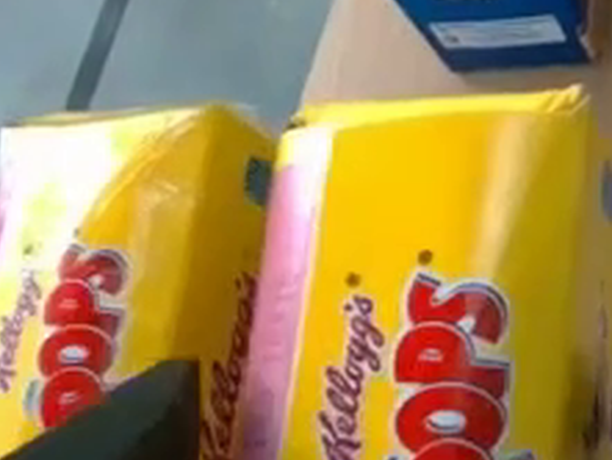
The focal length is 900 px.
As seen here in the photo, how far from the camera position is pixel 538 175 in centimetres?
8.9

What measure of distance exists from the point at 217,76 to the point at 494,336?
172.5cm

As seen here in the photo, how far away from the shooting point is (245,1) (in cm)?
179.7

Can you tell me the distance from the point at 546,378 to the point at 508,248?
0.51 inches

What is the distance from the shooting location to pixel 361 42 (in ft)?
0.889

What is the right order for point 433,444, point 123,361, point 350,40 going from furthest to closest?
point 350,40
point 123,361
point 433,444

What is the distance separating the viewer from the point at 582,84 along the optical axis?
23.0 centimetres

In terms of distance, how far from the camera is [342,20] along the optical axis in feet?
0.909

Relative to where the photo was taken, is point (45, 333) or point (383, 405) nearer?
point (383, 405)

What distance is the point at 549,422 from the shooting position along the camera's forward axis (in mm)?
83

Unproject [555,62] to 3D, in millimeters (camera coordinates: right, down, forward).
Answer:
(65, -44, 233)

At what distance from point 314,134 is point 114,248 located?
0.035 meters

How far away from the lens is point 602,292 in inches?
3.90

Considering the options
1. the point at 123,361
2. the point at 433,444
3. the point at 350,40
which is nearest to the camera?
the point at 433,444

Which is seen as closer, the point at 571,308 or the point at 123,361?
the point at 571,308

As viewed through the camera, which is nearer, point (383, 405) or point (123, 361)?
point (383, 405)

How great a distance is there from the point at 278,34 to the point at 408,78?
1503 millimetres

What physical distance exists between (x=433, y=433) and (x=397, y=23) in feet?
0.654

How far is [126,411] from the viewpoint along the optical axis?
88mm

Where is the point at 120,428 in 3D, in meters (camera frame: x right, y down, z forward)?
(-0.017, 0.019, 0.084)

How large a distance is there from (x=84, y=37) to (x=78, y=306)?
2001 mm

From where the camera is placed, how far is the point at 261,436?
0.311ft

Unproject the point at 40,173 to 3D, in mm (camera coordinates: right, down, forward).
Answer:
(-39, -8, 133)
